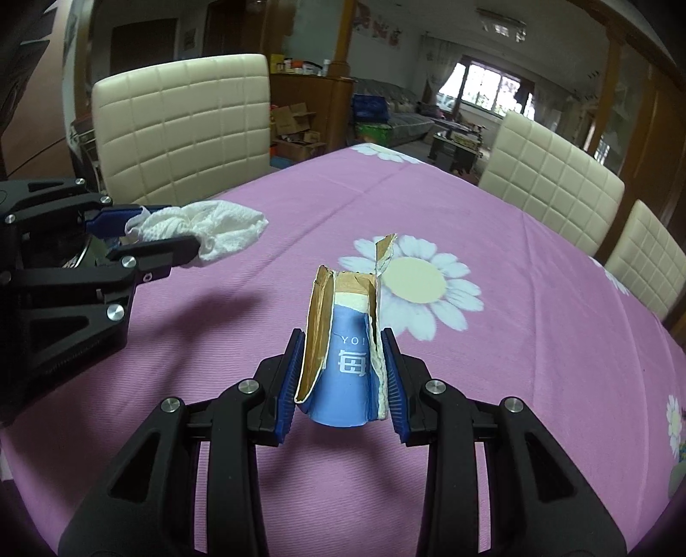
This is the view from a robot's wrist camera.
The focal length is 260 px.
Q1. The torn blue-and-brown paper carton seen at (343, 351) and the surface at (523, 347): distance (meters)?
A1. 0.186

Q2. The surface at (523, 302) and the surface at (448, 394): distance (meters)?
A2. 0.231

Q3. The surface at (254, 185) and the surface at (386, 68): distance (meters)?
A3. 4.720

Q4. The surface at (224, 324) and the surface at (201, 378): distance (meters)?
A4. 0.044

Q5. Less than 0.08 m from the camera: is that where the torn blue-and-brown paper carton seen at (343, 351) is? Write 1 for yes and 0 for no.
A5. 0

Q6. nearer the camera? the surface at (523, 347) or the surface at (386, 68)
A6. surface at (523, 347)

Q7. Could you estimate how far the surface at (201, 378) is from the camera (meters)?
A7. 0.140

Q8. If I'm looking through this camera, how far away is the surface at (224, 324) (meters)?
A8. 0.172

